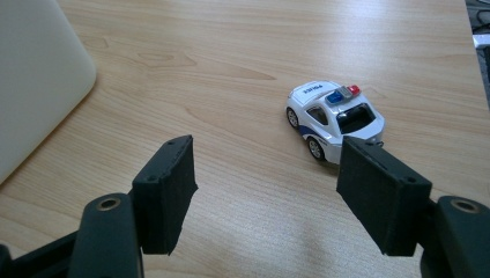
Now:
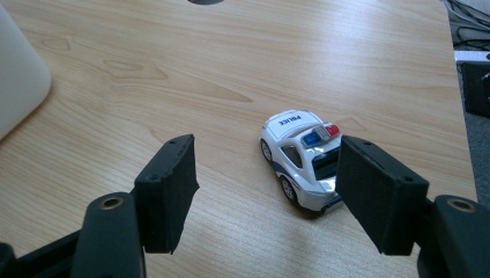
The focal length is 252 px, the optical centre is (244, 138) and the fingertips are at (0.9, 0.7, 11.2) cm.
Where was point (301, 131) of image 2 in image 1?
[324, 94]
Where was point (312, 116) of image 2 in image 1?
[333, 84]
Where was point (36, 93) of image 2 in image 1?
[84, 85]
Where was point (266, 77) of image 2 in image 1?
[287, 57]
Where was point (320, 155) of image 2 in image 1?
[343, 112]
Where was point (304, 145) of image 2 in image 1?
[328, 103]
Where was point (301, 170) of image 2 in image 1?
[326, 127]
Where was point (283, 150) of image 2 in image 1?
[309, 112]
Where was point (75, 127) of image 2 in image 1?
[120, 110]
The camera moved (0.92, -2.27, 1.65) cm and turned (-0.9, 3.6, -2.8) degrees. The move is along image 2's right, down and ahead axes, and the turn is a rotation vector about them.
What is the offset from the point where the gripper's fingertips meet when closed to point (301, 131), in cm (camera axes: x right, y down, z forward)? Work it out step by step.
In image 1: (324, 94)
Lens distortion: small
Corrected for the turn = (324, 94) rotated by (0.9, -3.6, 2.8) degrees = (309, 94)
Parallax in y = 94 - 131 = -37 px
Pixels from centre = 94 - 138 = -44 px
Depth = (focal length × move down - pixels from centre × move ahead) / parallax = (252 × (-2.27) - (-44) × 1.65) / (-37) = (-572.04 - (-72.6)) / (-37) = -499.44 / (-37) = 13.5 cm
Right of the camera = (x - centre x) × depth / focal length = (301 - 244) × 13.5 / 252 = 3.1 cm
Down from the camera = (y - centre y) × depth / focal length = (131 - 138) × 13.5 / 252 = -0.4 cm
Offset = (right, down, depth) - fingertips = (3.1, -0.4, 13.5) - (0.9, 0.7, 11.2) = (2.2, -1.1, 2.3) cm
Between the fingers? no
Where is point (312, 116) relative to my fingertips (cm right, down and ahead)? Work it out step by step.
In image 1: (333, 84)
Lens distortion: small
Corrected for the turn = (333, 84) rotated by (0.9, -3.6, 2.8) degrees = (318, 85)
Parallax in y = 85 - 116 = -31 px
Pixels from centre = 85 - 138 = -53 px
Depth = (focal length × move down - pixels from centre × move ahead) / parallax = (252 × (-2.27) - (-53) × 1.65) / (-31) = (-572.04 - (-87.45)) / (-31) = -484.59 / (-31) = 15.6 cm
Right of the camera = (x - centre x) × depth / focal length = (312 - 244) × 15.6 / 252 = 4.2 cm
Down from the camera = (y - centre y) × depth / focal length = (116 - 138) × 15.6 / 252 = -1.4 cm
Offset = (right, down, depth) - fingertips = (4.2, -1.4, 15.6) - (0.9, 0.7, 11.2) = (3.3, -2.1, 4.4) cm
Between the fingers? no
